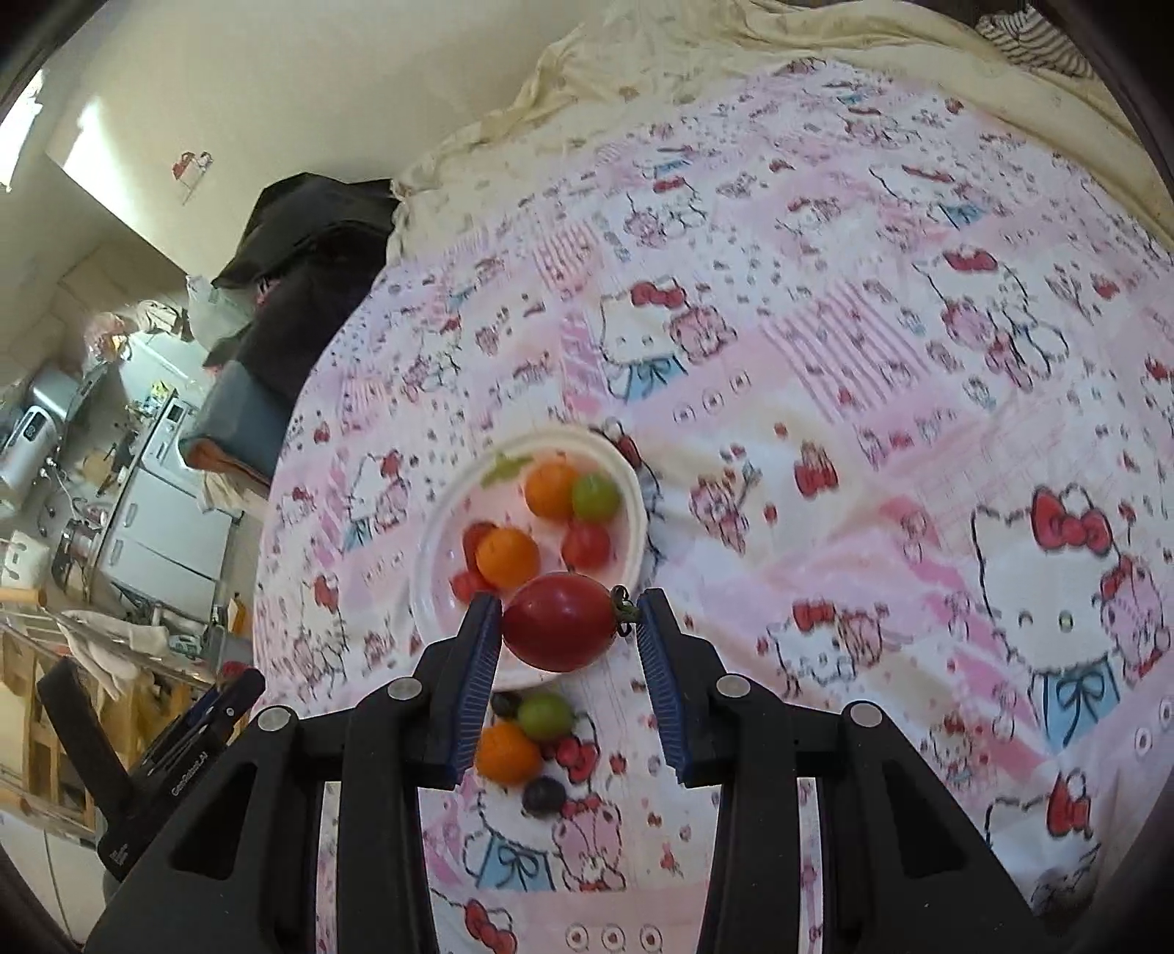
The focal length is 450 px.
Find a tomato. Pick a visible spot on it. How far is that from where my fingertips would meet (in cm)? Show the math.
Where the fingertips would meet: pixel (572, 613), depth ~ 12.9 cm
Tomato: pixel (560, 619), depth ~ 11.6 cm
Ahead = object depth - fingertip depth = 11.6 - 12.9 = -1.3 cm
Right of the fingertips ~ -0.3 cm
Down from the fingertips ~ -0.2 cm
Distance = sqrt(ahead**2 + right**2 + down**2) = sqrt((-1.3)**2 + (-0.3)**2 + (-0.2)**2) = 1.3 cm
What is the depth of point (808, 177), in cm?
33.1
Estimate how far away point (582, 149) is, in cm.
70.6
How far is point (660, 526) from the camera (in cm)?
28.4
